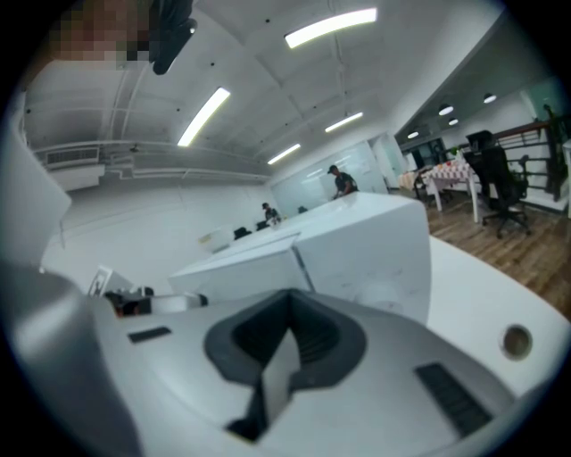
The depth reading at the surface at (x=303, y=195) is 5.6 metres.
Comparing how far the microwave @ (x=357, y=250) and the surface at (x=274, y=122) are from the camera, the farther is the surface at (x=274, y=122).
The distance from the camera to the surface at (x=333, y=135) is 4.5 metres.
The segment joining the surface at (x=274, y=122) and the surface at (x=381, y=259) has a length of 5.0 metres.
